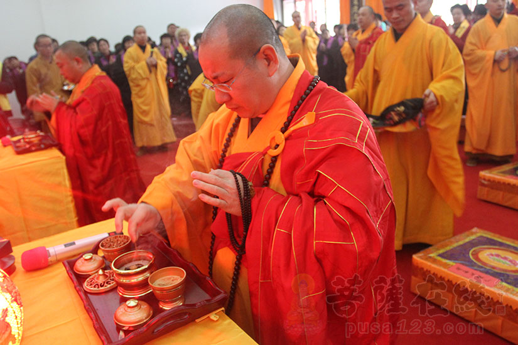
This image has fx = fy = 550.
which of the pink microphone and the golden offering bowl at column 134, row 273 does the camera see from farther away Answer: pink microphone
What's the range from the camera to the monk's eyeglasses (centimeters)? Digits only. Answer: 112.6
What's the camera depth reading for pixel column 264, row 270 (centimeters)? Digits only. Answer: 110.7
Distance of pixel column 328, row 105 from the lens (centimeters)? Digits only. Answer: 112.2
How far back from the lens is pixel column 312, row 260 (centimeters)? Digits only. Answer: 102.3
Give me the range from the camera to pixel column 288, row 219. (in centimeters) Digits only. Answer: 104.5
